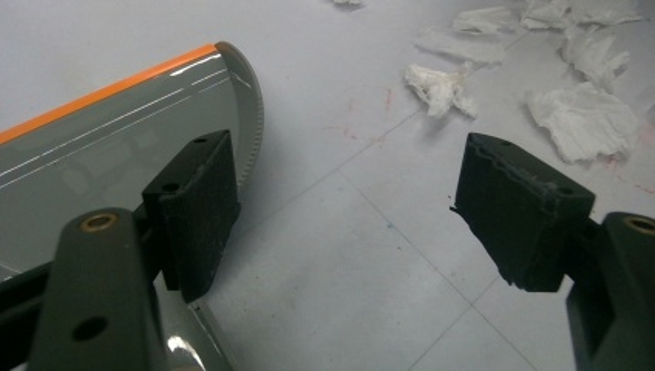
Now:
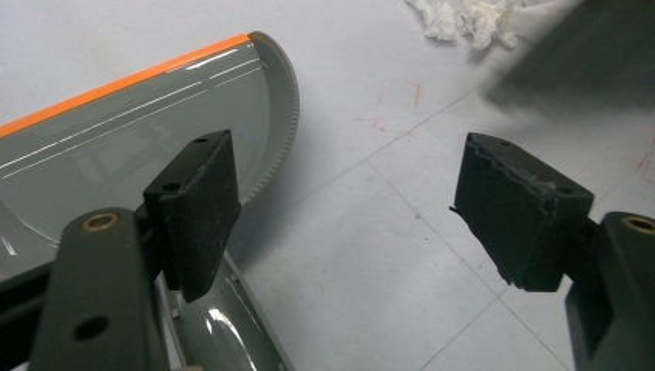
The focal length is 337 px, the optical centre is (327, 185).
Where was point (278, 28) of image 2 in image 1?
[247, 36]
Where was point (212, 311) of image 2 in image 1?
[173, 339]
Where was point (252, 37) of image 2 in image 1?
[219, 48]
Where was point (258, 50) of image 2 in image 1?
[226, 60]
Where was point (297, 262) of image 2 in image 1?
[268, 279]
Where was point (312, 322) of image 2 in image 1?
[284, 341]
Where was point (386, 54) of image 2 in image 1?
[357, 59]
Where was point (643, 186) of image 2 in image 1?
[613, 184]
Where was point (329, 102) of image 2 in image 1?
[299, 111]
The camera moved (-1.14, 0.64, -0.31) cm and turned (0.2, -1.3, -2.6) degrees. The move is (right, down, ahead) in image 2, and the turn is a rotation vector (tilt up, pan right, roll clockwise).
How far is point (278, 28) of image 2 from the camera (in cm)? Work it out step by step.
Match in image 1: (247, 36)
Lens distortion: small
With the camera's turn undone = (247, 36) rotated by (-0.2, 1.3, 2.6) degrees = (262, 35)
Parallax in x = 262 - 278 = -16 px
Pixels from centre = 262 - 327 = -65 px
Depth = (focal length * move right - pixels from centre * move ahead) / parallax = (337 * (-1.14) - (-65) * (-0.31)) / (-16) = (-384.18 - 20.15) / (-16) = -404.33 / (-16) = 25.3 cm
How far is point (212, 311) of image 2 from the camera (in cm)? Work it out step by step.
Match in image 1: (173, 339)
Lens distortion: small
With the camera's turn undone = (173, 339) rotated by (-0.2, 1.3, 2.6) degrees = (175, 332)
Parallax in x = 175 - 212 = -37 px
Pixels from centre = 175 - 327 = -152 px
Depth = (focal length * move right - pixels from centre * move ahead) / parallax = (337 * (-1.14) - (-152) * (-0.31)) / (-37) = (-384.18 - 47.12) / (-37) = -431.3 / (-37) = 11.7 cm
